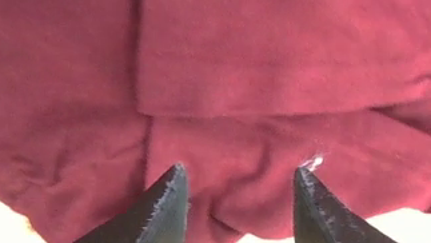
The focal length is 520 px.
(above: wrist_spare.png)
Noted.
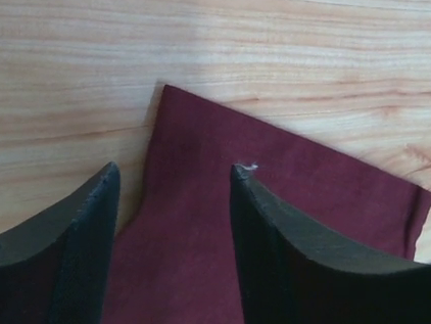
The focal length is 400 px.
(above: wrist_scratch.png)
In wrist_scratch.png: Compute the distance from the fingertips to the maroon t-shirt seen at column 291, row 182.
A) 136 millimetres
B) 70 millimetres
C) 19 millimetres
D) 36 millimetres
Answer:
B) 70 millimetres
